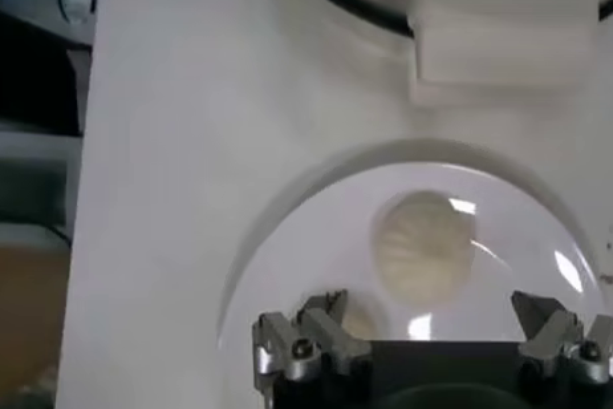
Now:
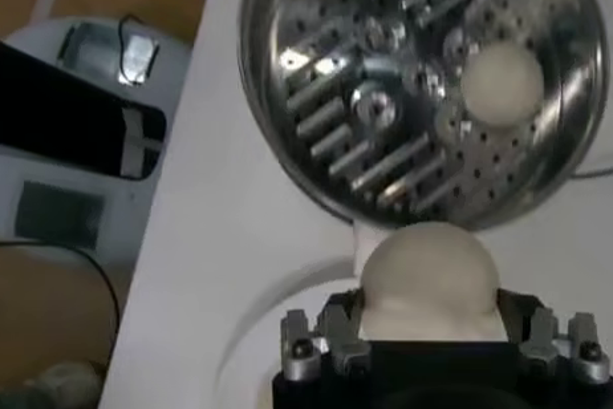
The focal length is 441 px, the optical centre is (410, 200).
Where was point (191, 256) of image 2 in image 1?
[159, 164]
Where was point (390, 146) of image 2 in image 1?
out of view
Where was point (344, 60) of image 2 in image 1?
out of view
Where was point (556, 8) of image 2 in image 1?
out of view
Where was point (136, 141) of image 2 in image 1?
hidden
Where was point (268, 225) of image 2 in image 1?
[262, 108]
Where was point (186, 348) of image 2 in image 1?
[172, 293]
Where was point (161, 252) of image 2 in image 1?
[113, 163]
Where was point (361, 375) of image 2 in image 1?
on the gripper
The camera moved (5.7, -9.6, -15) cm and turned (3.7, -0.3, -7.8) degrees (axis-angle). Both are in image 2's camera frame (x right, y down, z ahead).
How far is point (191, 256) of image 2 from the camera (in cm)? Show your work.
In image 1: (159, 164)
Lens distortion: small
Without the rotation = (159, 164) rotated by (-3.7, 0.3, 7.8) degrees = (169, 159)
Disparity in y = 159 − 256 = -97 px
Pixels from centre = 159 − 200 = -41 px
Depth = (focal length × move down − pixels from centre × move ahead) ÷ disparity = (441 × (-9.6) − (-41) × (-15)) ÷ (-97) = (-4233.6 − 615) ÷ (-97) = -4848.6 ÷ (-97) = 50.0 cm
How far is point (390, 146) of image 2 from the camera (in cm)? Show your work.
In image 1: out of view, so can't triangulate
Depth ≈ 40.0 cm
